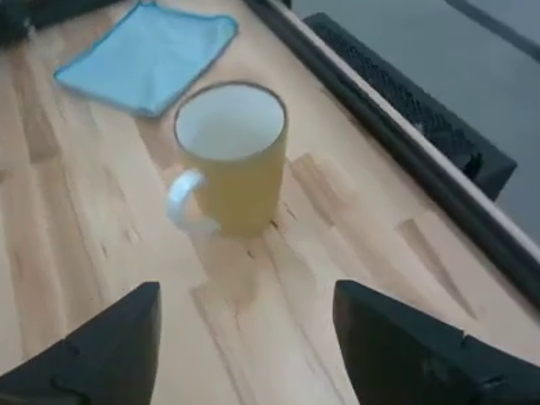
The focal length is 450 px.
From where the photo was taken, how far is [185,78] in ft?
1.864

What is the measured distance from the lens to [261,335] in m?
0.375

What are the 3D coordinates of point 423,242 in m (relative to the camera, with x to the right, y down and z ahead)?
(0.137, 0.037, 0.430)

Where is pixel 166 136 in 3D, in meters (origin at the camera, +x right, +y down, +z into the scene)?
(-0.123, -0.078, 0.516)

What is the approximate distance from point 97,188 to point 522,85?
1.817 m

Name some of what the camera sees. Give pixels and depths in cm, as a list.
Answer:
- white mug [245, 176]: 35.0 cm

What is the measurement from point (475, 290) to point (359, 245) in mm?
100

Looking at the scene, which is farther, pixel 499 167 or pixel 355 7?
pixel 355 7

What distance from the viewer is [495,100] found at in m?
1.790

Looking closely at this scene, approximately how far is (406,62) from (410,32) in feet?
0.705

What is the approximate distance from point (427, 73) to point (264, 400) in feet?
5.855

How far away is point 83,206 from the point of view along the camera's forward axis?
0.456m

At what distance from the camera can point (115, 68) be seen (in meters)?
0.586

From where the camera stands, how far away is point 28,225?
1.448 ft

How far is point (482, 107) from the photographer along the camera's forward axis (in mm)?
1766

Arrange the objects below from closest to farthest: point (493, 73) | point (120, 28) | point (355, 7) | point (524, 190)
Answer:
1. point (120, 28)
2. point (524, 190)
3. point (493, 73)
4. point (355, 7)

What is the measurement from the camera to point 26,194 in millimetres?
467

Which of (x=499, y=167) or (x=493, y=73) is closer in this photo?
(x=499, y=167)
